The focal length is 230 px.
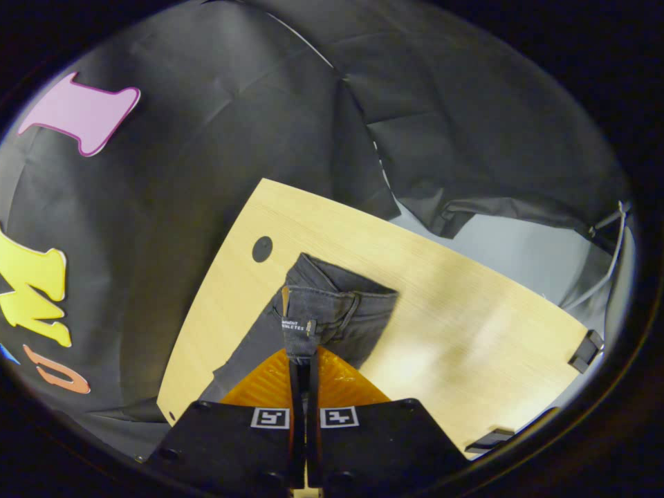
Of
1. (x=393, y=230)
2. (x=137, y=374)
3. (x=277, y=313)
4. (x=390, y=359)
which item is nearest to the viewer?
(x=390, y=359)

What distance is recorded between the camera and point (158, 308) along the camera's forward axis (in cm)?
40.1

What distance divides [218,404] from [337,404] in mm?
48

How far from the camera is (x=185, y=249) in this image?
0.416 meters

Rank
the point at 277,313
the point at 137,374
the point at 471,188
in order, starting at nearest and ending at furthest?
the point at 277,313
the point at 137,374
the point at 471,188

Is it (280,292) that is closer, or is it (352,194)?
(280,292)

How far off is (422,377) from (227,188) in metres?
0.525

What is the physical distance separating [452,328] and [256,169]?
19.95 inches

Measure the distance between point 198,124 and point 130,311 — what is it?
1.633ft

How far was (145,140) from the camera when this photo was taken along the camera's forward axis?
0.797ft

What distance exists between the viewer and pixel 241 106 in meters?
0.343

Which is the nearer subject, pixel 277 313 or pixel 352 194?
pixel 277 313

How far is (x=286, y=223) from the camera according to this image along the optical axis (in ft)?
1.289

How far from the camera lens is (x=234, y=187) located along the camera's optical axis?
17.69 inches

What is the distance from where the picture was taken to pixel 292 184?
54.4 centimetres

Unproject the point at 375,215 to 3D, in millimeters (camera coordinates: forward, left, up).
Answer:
(963, -198, 168)

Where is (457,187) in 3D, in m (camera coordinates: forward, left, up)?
(0.767, -0.519, 0.280)

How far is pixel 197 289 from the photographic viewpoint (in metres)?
0.485

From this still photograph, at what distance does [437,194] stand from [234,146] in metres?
0.795

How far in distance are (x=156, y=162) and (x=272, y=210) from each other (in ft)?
0.866

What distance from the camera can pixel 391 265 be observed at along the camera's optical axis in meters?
0.273

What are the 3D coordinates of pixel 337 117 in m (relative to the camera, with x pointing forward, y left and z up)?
(0.495, -0.027, 0.399)
